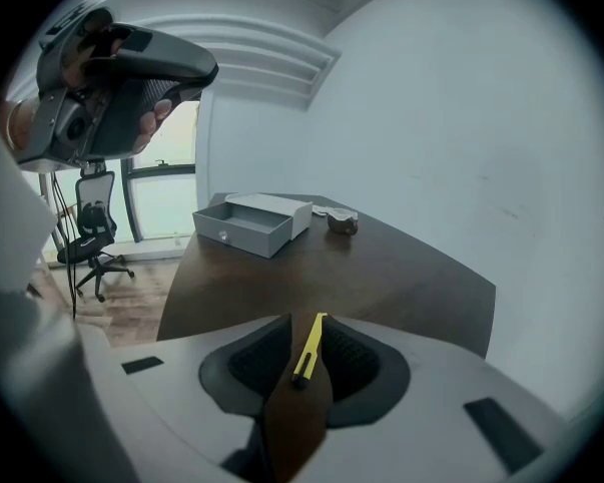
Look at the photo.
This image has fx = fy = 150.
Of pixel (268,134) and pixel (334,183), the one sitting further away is pixel (268,134).
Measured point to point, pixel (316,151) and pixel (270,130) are 0.58 m apart.
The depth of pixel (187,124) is 1.21 m.
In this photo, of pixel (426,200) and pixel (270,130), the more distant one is pixel (270,130).
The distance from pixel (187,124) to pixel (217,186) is 0.86 m.
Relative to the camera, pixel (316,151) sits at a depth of 1.27 m.
